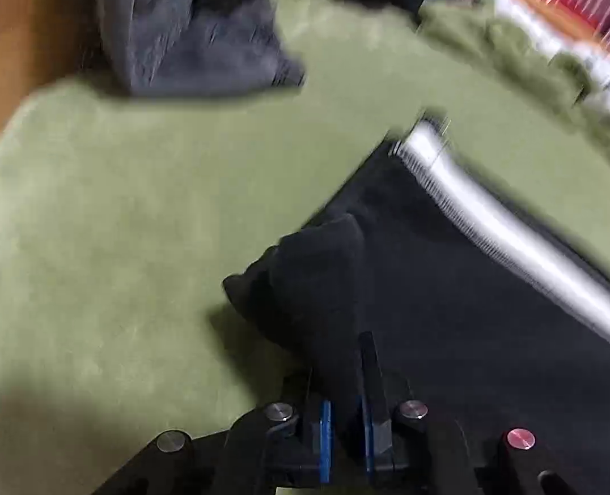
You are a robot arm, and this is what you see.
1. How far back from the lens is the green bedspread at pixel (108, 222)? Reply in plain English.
5.5 inches.
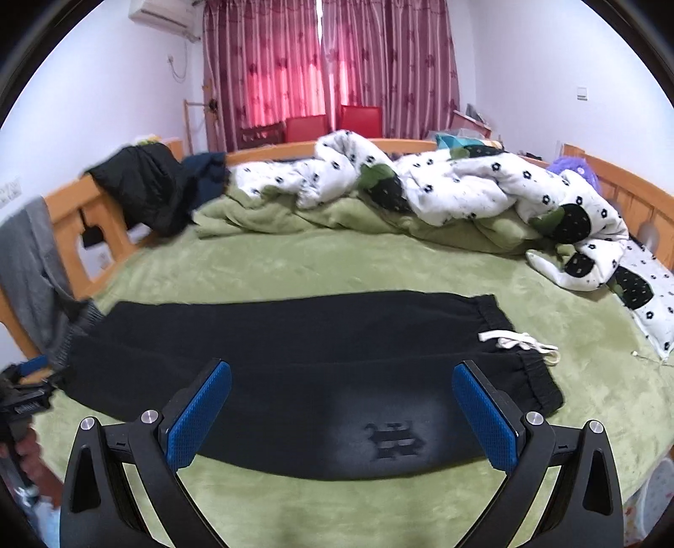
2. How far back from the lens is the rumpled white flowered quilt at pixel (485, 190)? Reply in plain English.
22.1 inches.
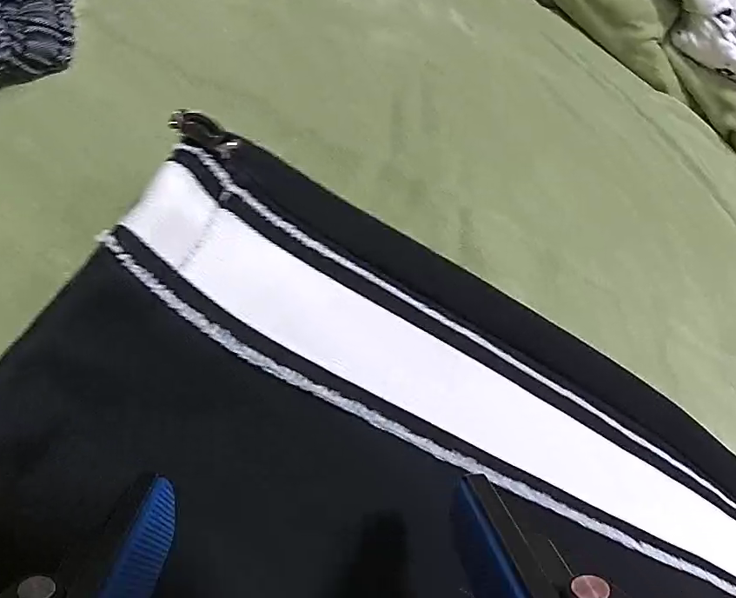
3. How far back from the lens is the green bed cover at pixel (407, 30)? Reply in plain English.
14.0 inches.
